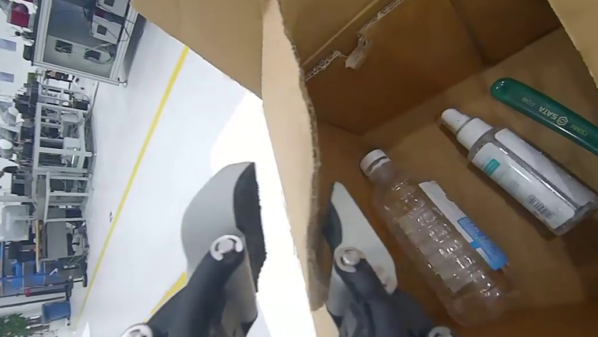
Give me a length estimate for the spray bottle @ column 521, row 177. 142 mm
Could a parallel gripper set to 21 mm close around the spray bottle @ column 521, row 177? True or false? false
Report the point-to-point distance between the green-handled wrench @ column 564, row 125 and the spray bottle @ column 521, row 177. 57 mm
